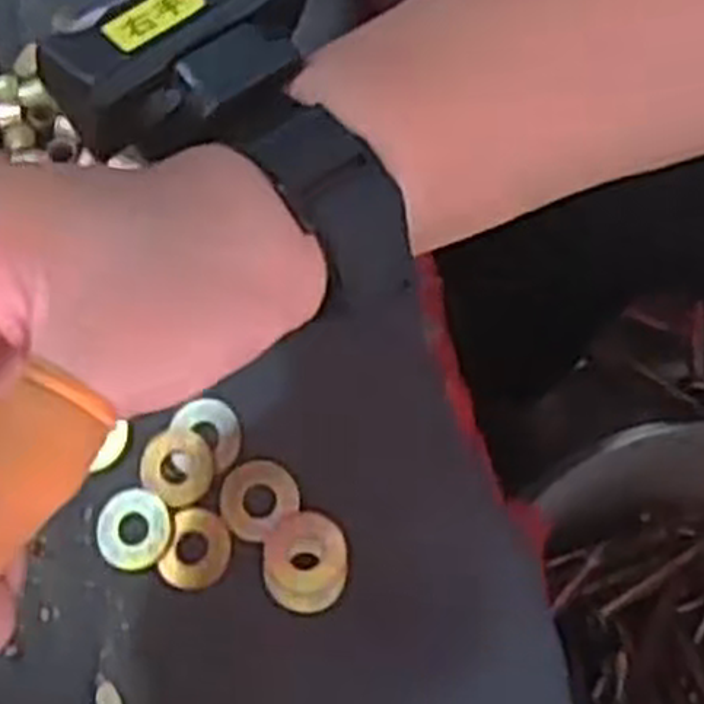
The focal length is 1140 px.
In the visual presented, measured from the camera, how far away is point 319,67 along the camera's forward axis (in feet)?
0.923

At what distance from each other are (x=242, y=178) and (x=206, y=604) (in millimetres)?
143

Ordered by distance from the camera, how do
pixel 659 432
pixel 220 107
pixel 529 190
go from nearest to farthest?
1. pixel 220 107
2. pixel 529 190
3. pixel 659 432

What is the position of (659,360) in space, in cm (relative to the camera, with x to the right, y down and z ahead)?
(22.7, 0.6, 88.1)

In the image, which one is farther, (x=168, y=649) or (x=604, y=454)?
(x=604, y=454)

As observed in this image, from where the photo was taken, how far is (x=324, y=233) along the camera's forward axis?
26.4 centimetres

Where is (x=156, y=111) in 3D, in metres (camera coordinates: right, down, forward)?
(-0.047, -0.058, 0.270)

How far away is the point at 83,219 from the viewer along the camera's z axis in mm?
237

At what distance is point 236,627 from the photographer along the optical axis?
0.338 meters

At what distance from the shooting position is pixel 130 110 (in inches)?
10.60

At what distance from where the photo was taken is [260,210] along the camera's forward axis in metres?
0.257

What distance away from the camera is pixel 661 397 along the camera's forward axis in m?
0.832

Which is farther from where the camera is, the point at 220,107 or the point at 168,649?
the point at 168,649

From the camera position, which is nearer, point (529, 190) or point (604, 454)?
point (529, 190)

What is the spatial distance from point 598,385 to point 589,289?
0.918 ft

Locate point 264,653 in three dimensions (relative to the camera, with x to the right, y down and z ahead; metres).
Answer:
(-0.026, 0.088, 0.334)

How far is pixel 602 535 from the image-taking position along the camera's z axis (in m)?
0.718

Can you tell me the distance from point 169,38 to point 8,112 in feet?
0.514

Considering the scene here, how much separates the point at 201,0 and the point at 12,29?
175 millimetres

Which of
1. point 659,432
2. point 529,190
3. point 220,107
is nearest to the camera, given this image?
point 220,107

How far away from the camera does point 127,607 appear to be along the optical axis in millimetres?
347

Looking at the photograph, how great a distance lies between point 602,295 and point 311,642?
0.935 feet

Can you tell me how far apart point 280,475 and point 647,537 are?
399mm
